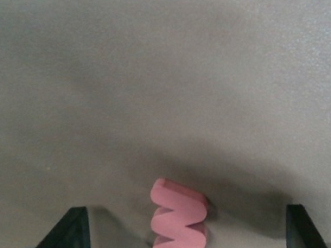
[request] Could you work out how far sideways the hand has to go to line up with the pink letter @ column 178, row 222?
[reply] left: 0.3 cm
